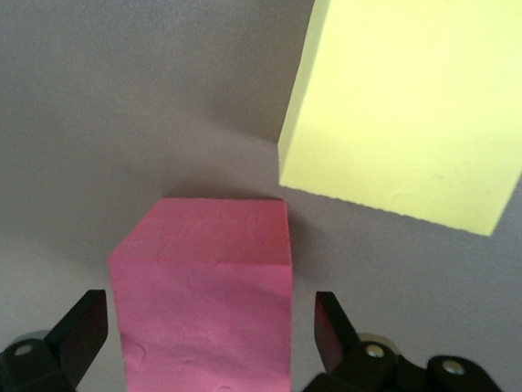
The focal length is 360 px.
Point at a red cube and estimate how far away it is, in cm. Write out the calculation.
Position in the image: (203, 306)
Opposite edges: (114, 295), (291, 295)
Size in pixels = 291 − 114 = 177 px
Physical size ≈ 5.8 cm
Depth = focal length × physical size ÷ size in pixels = 360 × 5.8 ÷ 177 = 11.8 cm
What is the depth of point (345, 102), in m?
0.091
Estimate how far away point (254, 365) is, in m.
0.118
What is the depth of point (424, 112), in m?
0.089
